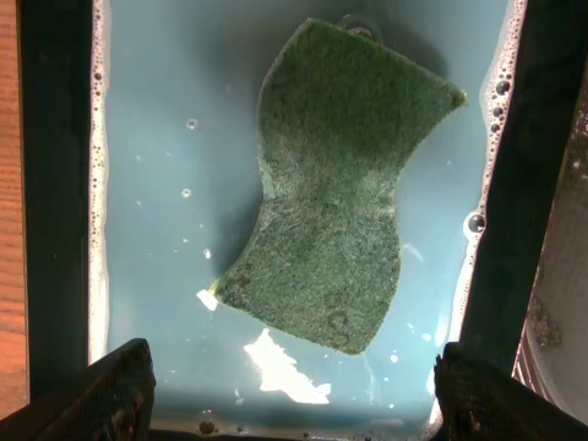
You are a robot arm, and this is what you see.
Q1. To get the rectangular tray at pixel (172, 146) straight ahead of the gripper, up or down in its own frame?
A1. up

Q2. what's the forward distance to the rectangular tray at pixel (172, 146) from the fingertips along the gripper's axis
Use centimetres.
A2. roughly 9.4 centimetres

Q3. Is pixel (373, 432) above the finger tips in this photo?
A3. no

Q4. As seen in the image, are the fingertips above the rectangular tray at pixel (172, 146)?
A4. no

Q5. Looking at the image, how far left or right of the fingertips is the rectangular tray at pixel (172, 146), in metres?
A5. left by 0.052 metres

